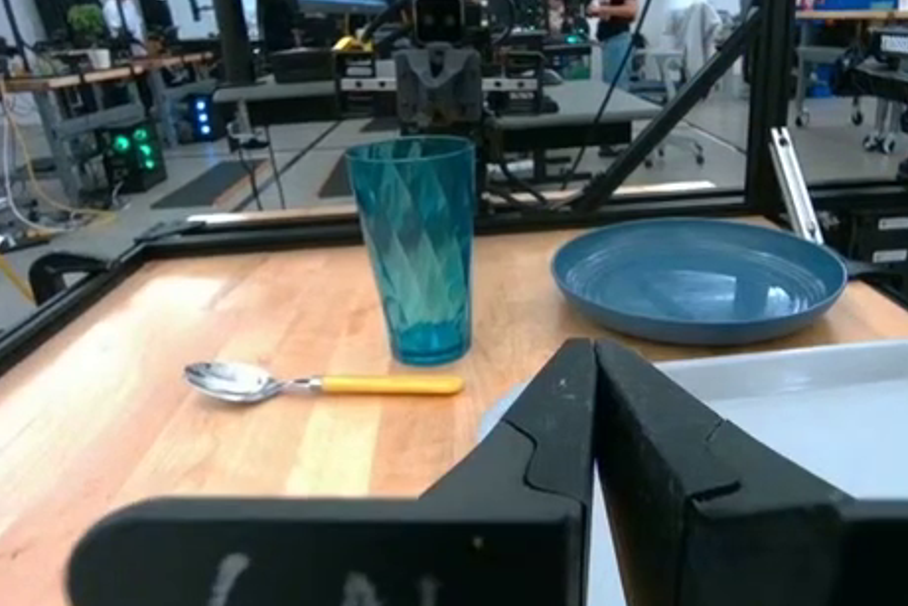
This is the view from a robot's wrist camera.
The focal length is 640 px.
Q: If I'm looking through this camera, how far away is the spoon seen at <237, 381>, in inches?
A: 17.3 inches
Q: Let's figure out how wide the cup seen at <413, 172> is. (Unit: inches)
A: 2.7 inches
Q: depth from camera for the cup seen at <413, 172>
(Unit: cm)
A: 41.1 centimetres
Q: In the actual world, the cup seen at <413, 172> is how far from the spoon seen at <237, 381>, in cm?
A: 19.2 centimetres
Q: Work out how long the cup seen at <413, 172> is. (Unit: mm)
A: 167 millimetres
